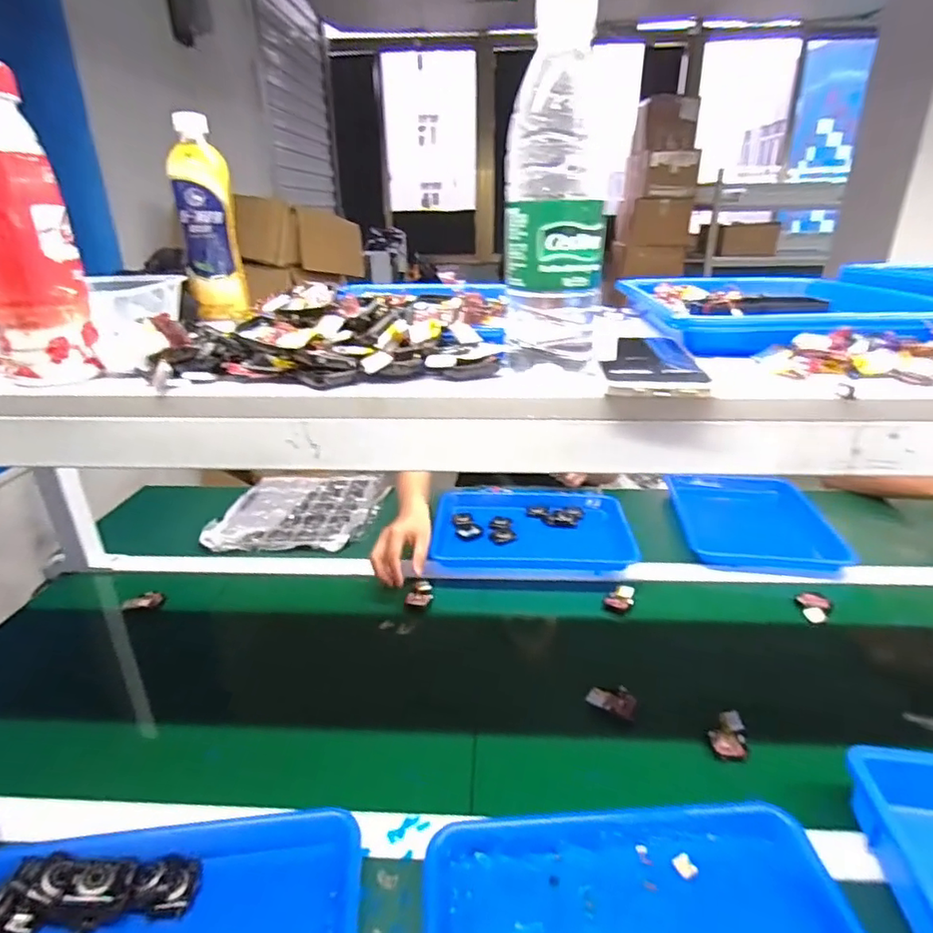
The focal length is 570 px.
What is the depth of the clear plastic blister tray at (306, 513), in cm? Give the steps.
Endpoints: (207, 523), (372, 522)
Real size ≈ 32.4 cm
Size in pixels = √((372 − 207)² + (523 − 522)²) = 165 px
Depth = focal length × real size / size in pixels = 570 × 32.4 / 165 = 111.9 cm
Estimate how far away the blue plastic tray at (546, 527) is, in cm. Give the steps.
Endpoints: (430, 539), (636, 539)
Real size ≈ 36.5 cm
Size in pixels = 636 − 430 = 206 px
Depth = focal length × real size / size in pixels = 570 × 36.5 / 206 = 101.0 cm
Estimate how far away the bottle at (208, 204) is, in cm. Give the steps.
Endpoints: (188, 111), (221, 321)
Real size ≈ 24.3 cm
Size in pixels = √((221 − 188)² + (321 − 111)²) = 213 px
Depth = focal length × real size / size in pixels = 570 × 24.3 / 213 = 65.0 cm
